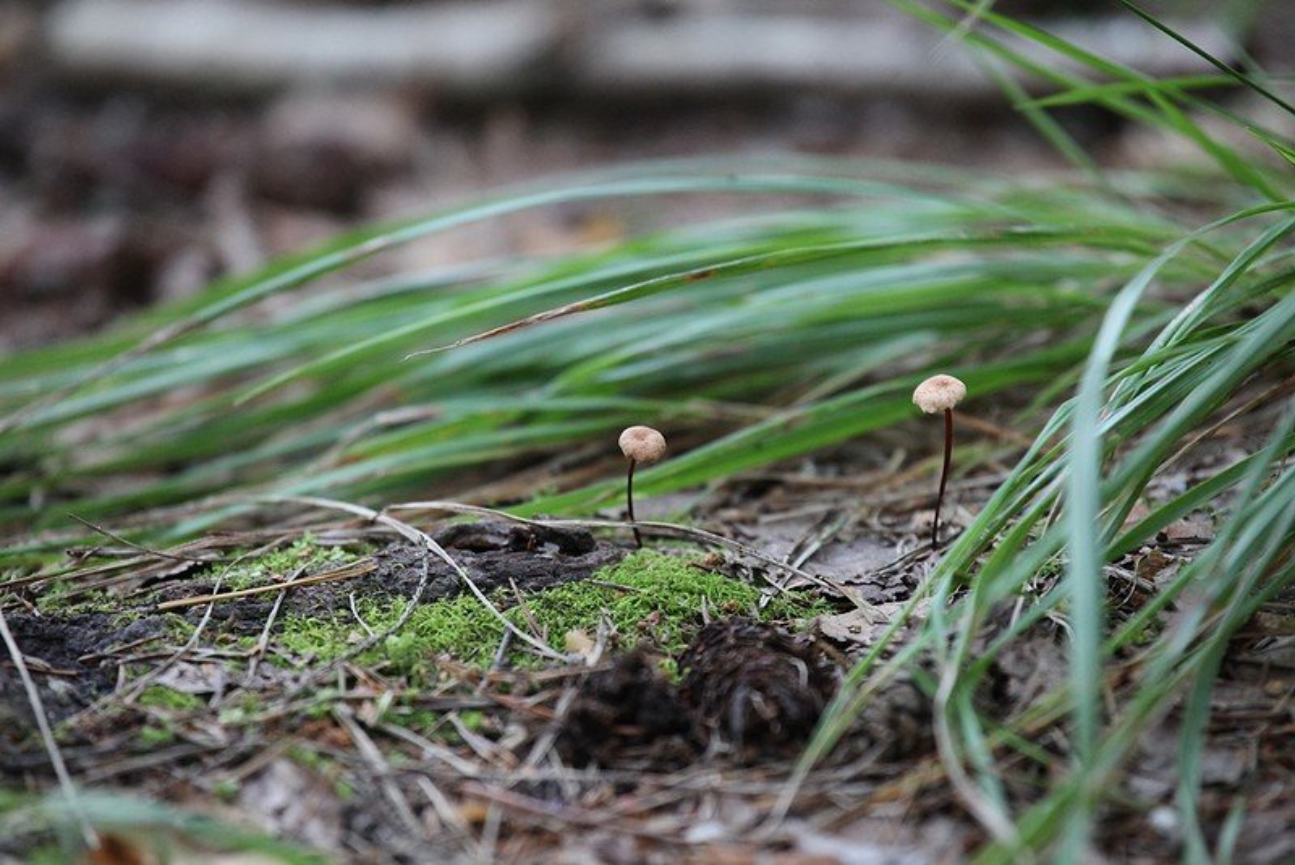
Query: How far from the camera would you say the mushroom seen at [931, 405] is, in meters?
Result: 0.446 m.
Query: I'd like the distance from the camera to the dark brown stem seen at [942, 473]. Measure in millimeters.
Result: 467 mm.
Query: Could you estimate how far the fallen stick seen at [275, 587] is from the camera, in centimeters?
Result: 46.4 cm.
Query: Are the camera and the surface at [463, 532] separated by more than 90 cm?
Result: Nope.
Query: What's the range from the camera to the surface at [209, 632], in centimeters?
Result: 45.0 cm.
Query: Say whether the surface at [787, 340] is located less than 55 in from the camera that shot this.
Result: Yep.
